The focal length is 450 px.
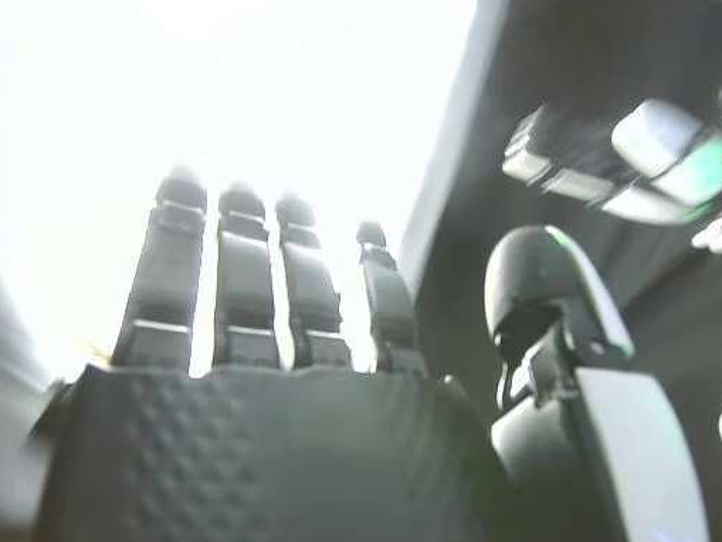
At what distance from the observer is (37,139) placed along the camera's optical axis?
33.0 cm

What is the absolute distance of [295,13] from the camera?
42.2 centimetres

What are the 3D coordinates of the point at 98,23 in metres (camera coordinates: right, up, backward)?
(-0.177, 0.167, -0.321)

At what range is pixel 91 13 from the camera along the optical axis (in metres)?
0.315

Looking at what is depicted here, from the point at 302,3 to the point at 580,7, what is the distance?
51.8cm

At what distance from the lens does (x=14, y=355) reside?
0.393 metres

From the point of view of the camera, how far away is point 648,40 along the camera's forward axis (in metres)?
0.697

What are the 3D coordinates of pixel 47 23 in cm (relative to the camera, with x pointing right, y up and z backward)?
(-19.9, 15.7, -30.1)

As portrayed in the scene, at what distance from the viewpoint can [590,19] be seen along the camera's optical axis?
2.317 ft

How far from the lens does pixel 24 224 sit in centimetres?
35.1

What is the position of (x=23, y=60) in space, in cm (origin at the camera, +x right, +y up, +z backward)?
(-21.6, 13.5, -30.2)

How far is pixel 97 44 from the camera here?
326 millimetres

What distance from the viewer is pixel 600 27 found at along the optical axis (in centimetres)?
70.7
